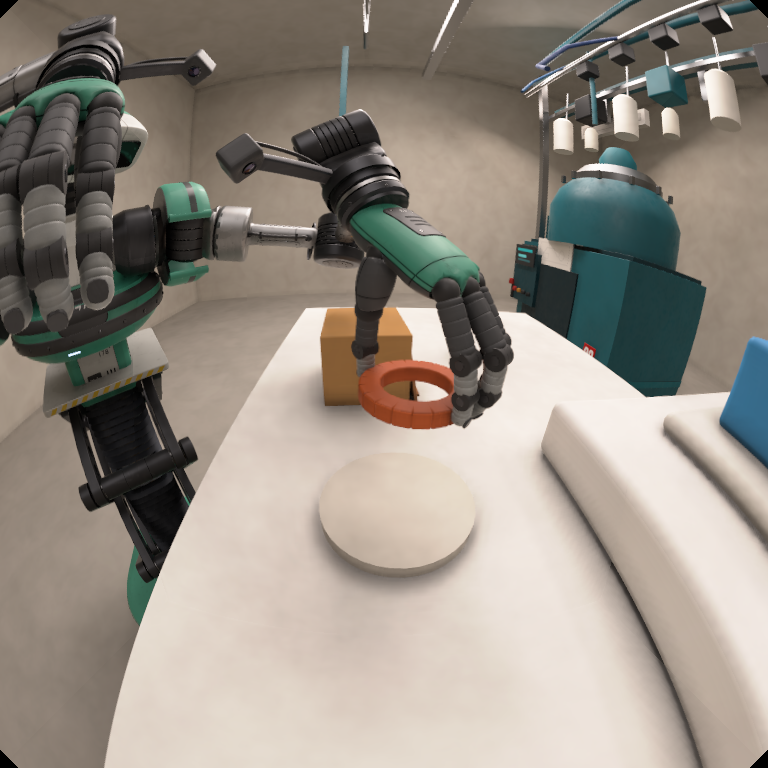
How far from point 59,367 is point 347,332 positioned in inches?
25.05

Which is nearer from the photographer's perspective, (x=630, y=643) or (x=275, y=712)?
(x=275, y=712)

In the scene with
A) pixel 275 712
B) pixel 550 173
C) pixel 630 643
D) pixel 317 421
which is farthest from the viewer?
pixel 550 173

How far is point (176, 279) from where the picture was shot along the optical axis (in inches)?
17.55

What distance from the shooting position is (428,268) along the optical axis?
0.18 metres

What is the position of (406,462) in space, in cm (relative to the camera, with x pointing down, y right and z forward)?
(9.3, 2.7, 37.0)

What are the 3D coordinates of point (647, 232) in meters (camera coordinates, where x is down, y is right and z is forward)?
(-0.948, 1.649, 1.359)

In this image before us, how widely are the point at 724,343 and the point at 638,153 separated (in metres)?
3.56

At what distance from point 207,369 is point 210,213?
2438 mm

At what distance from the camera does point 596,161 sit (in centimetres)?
423.5

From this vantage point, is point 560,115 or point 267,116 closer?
point 560,115

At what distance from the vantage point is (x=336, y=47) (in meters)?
2.80

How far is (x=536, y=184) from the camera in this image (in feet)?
14.90

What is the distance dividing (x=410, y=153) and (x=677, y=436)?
18.247 feet

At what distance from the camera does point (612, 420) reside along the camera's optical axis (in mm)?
333

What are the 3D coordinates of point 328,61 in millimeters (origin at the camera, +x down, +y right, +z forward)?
(-5204, -895, 3218)

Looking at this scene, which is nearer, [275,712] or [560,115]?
[275,712]

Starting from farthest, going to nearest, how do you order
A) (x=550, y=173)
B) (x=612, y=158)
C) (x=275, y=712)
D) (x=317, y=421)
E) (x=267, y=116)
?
1. (x=550, y=173)
2. (x=267, y=116)
3. (x=612, y=158)
4. (x=317, y=421)
5. (x=275, y=712)

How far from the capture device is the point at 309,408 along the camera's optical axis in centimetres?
51.2

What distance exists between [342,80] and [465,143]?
2.44 meters

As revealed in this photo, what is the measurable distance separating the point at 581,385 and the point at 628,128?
317.4 centimetres

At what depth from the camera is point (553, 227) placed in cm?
192.4

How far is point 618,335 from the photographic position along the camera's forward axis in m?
1.51
